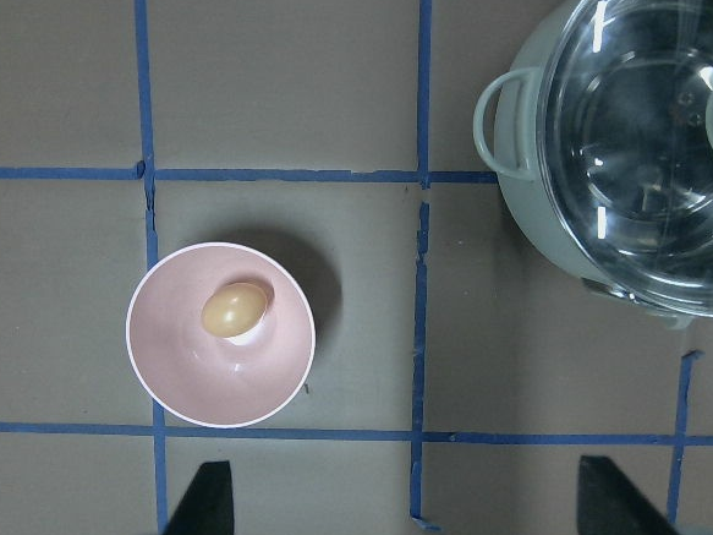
Please tell me the depth of point (x=628, y=217) as seen from the camera. Give it in cm. 44.4
I want to know how far point (x=388, y=149) is from point (x=164, y=386). Give it in cm. 27.1
Point (x=388, y=149) is how far from the camera (cm)? 48.7
Need depth of point (x=661, y=21) from the camera. Give it in cm. 41.9
How far away does point (x=593, y=418) sit from the point where this was shot (cm)? 51.6
Point (x=598, y=16) from point (x=661, y=21), distance (cm)? 11.0
Does point (x=598, y=16) appear closer to the camera than point (x=164, y=386) in this picture? (Y/N) Y
What depth would a depth sensor at the camera report for point (x=415, y=69) (cm)? 47.7
